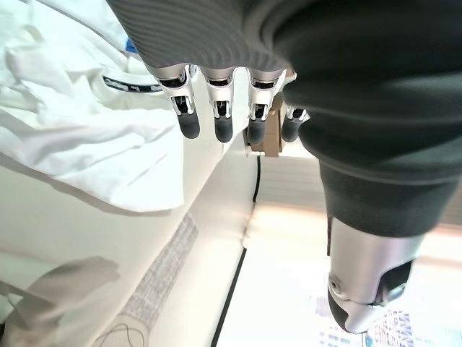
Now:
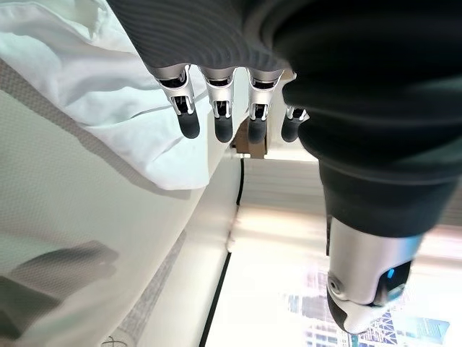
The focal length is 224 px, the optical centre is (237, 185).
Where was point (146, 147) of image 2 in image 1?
[107, 186]
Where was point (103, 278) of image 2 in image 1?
[87, 286]
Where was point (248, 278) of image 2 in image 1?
[263, 274]
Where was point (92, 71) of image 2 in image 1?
[47, 140]
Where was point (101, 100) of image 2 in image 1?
[60, 159]
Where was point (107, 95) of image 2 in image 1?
[65, 154]
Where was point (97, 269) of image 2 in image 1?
[80, 279]
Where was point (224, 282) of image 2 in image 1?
[239, 277]
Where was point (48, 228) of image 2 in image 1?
[34, 250]
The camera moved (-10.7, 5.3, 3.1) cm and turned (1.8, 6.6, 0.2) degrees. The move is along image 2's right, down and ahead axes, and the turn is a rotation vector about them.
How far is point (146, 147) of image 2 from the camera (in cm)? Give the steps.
In image 1: (107, 186)
Lens distortion: small
With the camera's turn undone = (107, 186) rotated by (-1.8, -6.6, -0.2) degrees = (70, 194)
Parallax in x = 70 - 146 = -76 px
Pixels from centre = 70 - 237 = -167 px
Depth = (focal length * move right - pixels from centre * move ahead) / parallax = (224 * (-10.7) - (-167) * 3.1) / (-76) = (-2396.8 - (-517.7)) / (-76) = -1879.1 / (-76) = 24.7 cm
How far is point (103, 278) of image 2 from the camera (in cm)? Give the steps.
In image 1: (87, 286)
Lens distortion: small
With the camera's turn undone = (87, 286) rotated by (-1.8, -6.6, -0.2) degrees = (44, 305)
Parallax in x = 44 - 103 = -59 px
Pixels from centre = 44 - 237 = -193 px
Depth = (focal length * move right - pixels from centre * move ahead) / parallax = (224 * (-10.7) - (-193) * 3.1) / (-59) = (-2396.8 - (-598.3)) / (-59) = -1798.5 / (-59) = 30.5 cm
